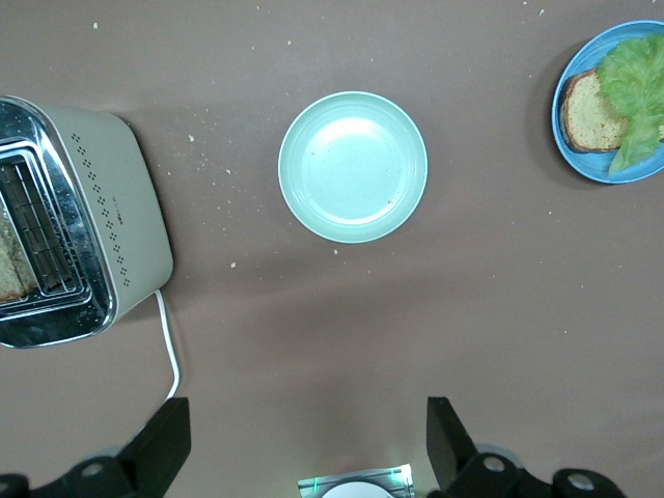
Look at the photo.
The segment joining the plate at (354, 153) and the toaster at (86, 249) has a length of 33.9 centimeters.
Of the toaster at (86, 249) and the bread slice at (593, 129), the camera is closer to the toaster.
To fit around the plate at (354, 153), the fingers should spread 19.8 centimeters.
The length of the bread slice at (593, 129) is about 10.9 centimeters.
